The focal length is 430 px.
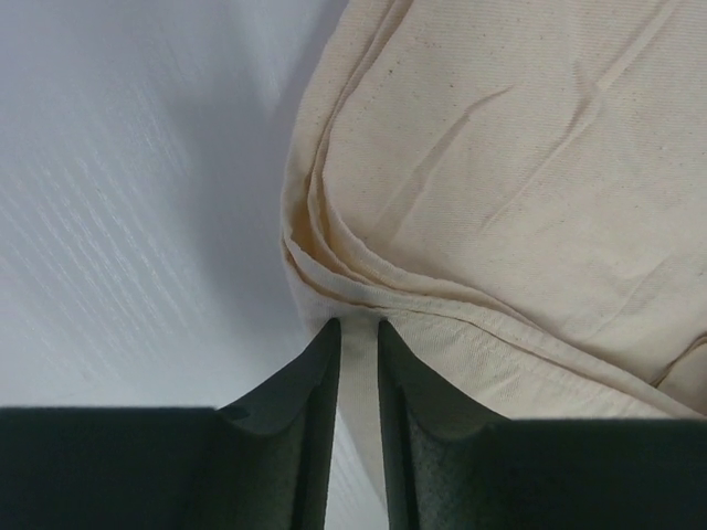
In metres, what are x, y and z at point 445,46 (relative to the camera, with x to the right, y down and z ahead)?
(0.021, -0.056, 0.108)

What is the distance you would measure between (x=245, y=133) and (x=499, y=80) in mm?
69

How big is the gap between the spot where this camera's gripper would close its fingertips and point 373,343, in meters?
0.010

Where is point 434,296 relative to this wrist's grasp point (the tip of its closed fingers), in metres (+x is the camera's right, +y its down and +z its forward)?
(0.027, -0.011, 0.000)

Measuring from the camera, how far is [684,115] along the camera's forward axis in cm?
13.2

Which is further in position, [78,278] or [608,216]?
[608,216]

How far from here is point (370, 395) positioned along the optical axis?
0.166 meters

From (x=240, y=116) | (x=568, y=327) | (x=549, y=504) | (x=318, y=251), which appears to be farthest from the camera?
(x=568, y=327)

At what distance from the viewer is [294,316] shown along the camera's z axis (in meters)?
0.144

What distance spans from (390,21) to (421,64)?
0.50 inches

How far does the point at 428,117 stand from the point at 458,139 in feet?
0.039

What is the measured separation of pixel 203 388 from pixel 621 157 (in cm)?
16.0

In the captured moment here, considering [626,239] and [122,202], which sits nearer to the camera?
[122,202]

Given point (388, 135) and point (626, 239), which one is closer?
point (388, 135)

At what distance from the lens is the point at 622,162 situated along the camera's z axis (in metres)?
0.136

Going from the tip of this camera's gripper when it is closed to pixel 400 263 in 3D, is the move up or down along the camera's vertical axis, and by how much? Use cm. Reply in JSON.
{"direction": "up", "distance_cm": 2.2}

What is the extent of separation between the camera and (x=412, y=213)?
134 millimetres

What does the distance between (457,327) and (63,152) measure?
0.130 meters

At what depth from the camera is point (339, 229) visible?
12.9cm

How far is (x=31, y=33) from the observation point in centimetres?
9.3

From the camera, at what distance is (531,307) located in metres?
0.160

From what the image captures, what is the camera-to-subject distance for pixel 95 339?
0.135 meters

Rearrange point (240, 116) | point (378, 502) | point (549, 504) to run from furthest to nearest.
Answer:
point (378, 502) > point (240, 116) > point (549, 504)

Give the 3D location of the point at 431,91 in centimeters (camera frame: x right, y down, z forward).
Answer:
(1.9, -4.7, 11.4)

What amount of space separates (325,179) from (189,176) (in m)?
0.036

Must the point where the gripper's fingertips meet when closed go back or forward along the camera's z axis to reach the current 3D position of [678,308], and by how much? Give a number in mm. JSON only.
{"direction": "forward", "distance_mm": 23}

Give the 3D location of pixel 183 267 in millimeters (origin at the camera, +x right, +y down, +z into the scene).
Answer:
(-53, 0, 128)
